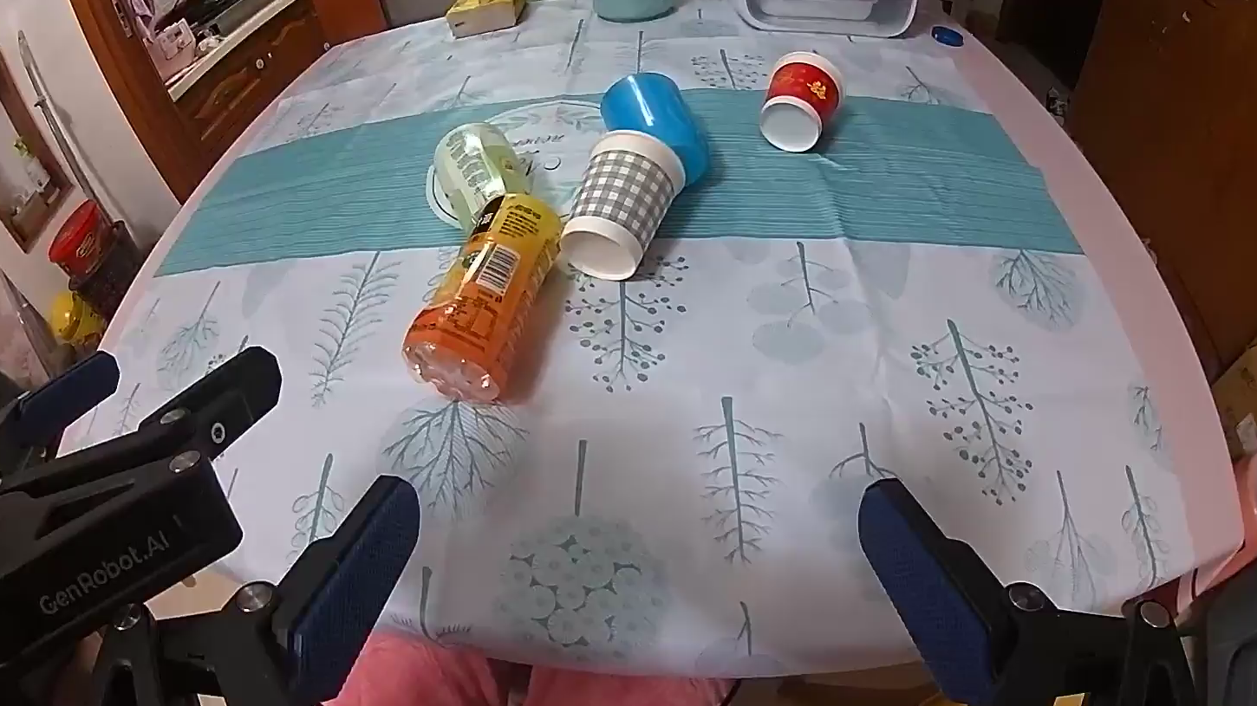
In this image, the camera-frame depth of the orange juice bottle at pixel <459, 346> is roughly 28.5 cm.
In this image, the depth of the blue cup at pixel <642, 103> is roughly 41.2 cm.
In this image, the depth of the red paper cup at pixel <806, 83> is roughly 42.1 cm.
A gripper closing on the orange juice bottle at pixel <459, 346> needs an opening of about 5.7 cm.
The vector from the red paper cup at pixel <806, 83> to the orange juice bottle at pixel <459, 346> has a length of 36.7 cm.
